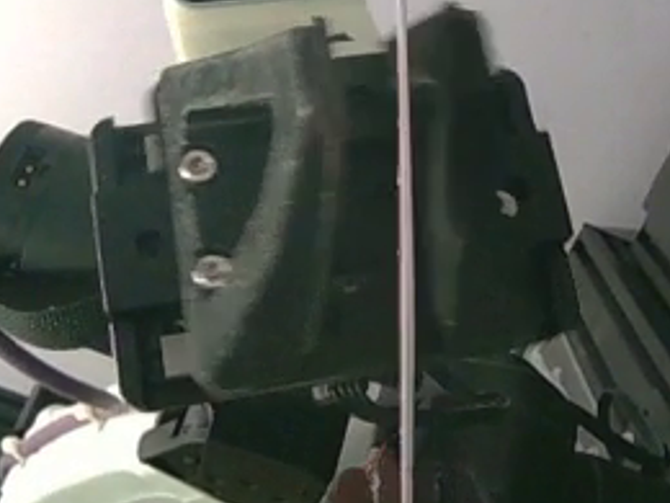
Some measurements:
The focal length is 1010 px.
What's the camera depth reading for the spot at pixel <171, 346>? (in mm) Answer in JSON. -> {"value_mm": 218}
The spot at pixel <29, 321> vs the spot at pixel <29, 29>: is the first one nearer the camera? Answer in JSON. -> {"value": true}
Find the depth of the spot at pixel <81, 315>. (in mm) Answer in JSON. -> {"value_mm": 289}
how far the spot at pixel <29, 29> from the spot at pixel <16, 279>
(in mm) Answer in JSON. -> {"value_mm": 417}
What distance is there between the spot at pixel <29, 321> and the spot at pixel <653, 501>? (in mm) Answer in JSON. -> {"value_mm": 252}
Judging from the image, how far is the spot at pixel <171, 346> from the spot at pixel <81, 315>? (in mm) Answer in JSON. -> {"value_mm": 80}
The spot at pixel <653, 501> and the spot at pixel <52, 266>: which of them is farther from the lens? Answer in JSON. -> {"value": "spot at pixel <653, 501>"}
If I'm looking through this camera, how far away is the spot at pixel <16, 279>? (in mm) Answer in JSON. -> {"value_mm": 283}
